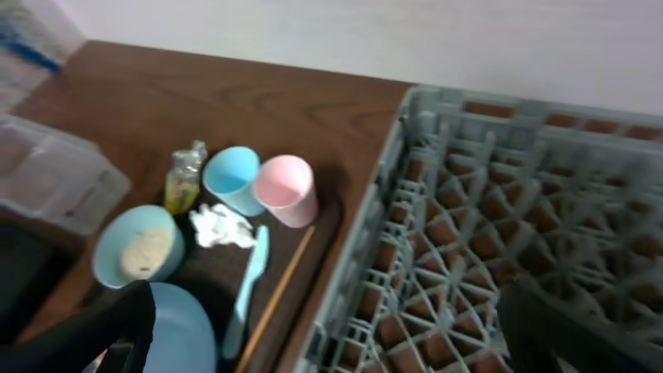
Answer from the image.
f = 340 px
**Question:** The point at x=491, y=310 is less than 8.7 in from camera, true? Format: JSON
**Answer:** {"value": true}

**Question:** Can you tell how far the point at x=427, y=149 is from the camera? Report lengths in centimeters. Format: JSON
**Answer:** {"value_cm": 48.5}

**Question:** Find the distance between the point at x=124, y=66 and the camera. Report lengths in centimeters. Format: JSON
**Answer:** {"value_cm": 78.3}

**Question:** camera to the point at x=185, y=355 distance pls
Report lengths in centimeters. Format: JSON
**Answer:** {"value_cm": 40.8}

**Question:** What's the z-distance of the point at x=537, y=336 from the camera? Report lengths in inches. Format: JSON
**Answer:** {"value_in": 3.1}

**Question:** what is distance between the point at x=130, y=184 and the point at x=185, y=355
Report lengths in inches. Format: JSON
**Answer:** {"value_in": 12.6}

